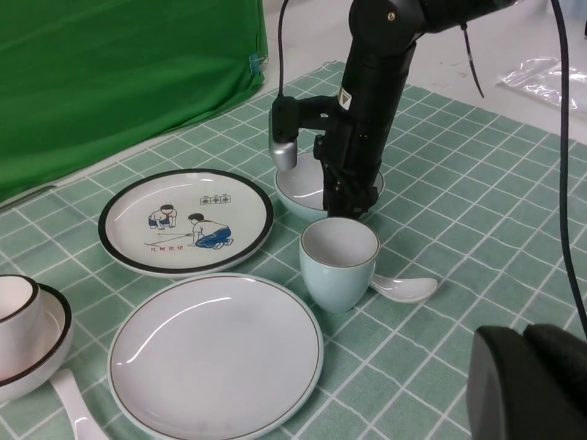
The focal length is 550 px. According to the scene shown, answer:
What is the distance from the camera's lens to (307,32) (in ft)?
3.732

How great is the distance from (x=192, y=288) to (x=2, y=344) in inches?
6.70

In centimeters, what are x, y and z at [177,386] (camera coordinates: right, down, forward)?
(-9.6, 13.8, 45.9)

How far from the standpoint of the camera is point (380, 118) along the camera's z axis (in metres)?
0.508

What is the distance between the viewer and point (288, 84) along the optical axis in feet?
3.086

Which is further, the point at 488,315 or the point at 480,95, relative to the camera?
the point at 480,95

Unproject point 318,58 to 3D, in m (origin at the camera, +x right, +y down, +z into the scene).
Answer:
(0.047, -0.299, 1.030)

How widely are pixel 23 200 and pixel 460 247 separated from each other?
0.513m

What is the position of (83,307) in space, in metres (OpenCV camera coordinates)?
(-0.201, 0.084, 0.534)

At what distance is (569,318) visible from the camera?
53.7 cm

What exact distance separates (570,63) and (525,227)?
54.8 cm

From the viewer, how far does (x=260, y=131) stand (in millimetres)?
812

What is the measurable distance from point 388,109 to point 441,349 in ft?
0.737

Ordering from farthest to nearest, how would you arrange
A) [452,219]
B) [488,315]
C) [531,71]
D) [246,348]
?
[531,71] → [452,219] → [488,315] → [246,348]

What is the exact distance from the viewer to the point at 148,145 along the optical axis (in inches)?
30.55

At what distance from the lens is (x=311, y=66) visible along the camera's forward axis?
1000 mm

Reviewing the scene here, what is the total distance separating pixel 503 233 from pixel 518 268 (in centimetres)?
5.8

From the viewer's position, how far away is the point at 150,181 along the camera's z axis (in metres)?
0.671

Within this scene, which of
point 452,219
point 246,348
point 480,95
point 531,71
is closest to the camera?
point 246,348

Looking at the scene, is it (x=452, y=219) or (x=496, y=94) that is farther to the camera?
(x=496, y=94)

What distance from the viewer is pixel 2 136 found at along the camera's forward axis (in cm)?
63.8

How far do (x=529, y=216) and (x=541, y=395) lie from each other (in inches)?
24.68
